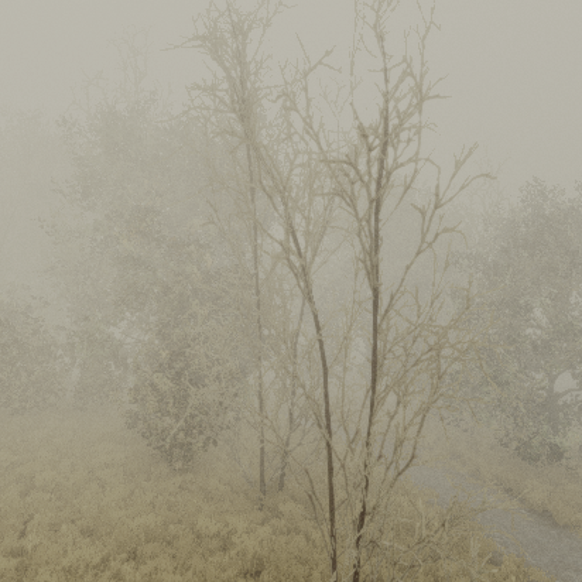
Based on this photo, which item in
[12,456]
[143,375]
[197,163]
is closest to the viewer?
[12,456]

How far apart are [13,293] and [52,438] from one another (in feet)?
30.2

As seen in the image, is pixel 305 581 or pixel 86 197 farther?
pixel 86 197

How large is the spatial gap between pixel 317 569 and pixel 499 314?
12.7m

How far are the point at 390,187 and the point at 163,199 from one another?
1414cm

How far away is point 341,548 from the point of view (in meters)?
10.1

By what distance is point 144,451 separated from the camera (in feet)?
53.8

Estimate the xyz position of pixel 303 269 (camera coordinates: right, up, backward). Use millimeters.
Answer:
(224, 420, -7622)

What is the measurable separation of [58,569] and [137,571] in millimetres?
1278

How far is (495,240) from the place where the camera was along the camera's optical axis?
2123cm

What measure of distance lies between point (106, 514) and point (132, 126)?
50.2ft

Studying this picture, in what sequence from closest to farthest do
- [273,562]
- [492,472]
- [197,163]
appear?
[273,562] → [492,472] → [197,163]

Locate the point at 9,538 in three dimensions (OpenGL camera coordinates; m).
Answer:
(-4.99, -4.32, -9.16)

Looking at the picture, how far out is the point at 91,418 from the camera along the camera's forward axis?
19.9 m

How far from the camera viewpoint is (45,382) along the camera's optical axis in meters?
19.6

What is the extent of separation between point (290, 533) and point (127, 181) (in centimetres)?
1510

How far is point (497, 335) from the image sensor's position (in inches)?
741

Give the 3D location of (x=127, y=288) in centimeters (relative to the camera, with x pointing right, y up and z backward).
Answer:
(-559, 22, -1626)

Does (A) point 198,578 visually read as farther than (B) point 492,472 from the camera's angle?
No

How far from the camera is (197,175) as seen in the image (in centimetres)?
1856

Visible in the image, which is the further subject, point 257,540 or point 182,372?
point 182,372

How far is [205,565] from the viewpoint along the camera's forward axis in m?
9.18

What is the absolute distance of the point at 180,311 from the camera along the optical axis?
16696mm
